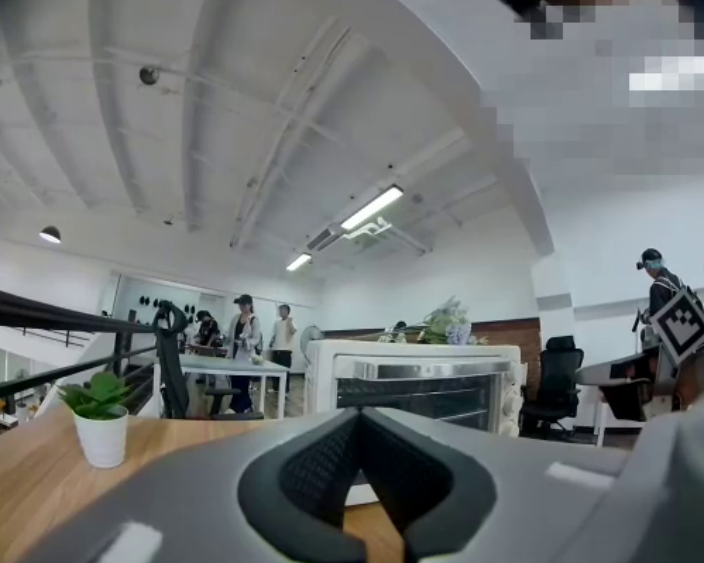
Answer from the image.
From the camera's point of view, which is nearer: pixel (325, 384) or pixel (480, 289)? Pixel (325, 384)
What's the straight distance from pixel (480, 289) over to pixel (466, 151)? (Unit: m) 1.95 m
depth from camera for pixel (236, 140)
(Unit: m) 2.66 m
